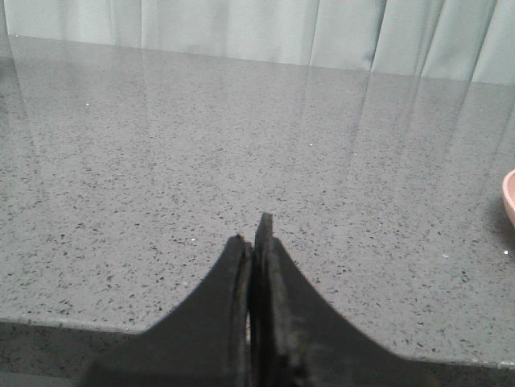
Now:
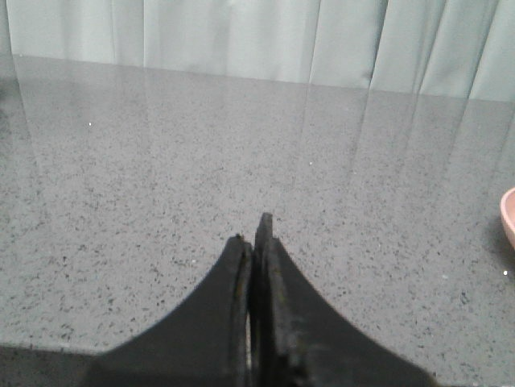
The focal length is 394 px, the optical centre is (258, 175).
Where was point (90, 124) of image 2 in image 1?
[88, 104]
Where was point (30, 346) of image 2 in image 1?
[29, 321]
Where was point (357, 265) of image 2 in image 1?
[357, 244]
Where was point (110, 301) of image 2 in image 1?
[109, 278]
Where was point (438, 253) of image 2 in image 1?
[439, 233]
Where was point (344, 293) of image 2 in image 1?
[343, 271]
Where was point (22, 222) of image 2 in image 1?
[20, 201]
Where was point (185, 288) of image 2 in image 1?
[184, 265]
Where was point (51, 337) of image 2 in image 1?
[50, 312]
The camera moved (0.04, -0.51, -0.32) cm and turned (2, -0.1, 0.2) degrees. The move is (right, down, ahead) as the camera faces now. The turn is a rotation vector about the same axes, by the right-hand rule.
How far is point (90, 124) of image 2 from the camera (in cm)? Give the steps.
In image 1: (88, 104)
Lens distortion: small
Corrected for the turn = (88, 104) rotated by (-2, 0.1, -0.2) degrees = (90, 119)
Disparity in y = 119 - 124 = -5 px, too small to triangulate
Estimated depth ≈ 45.2 cm
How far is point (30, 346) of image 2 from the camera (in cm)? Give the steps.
In image 1: (29, 321)
Lens distortion: small
Corrected for the turn = (29, 321) rotated by (-2, 0.1, -0.2) degrees = (27, 338)
Disparity in y = 338 - 346 = -8 px, too small to triangulate
Estimated depth ≈ 18.1 cm
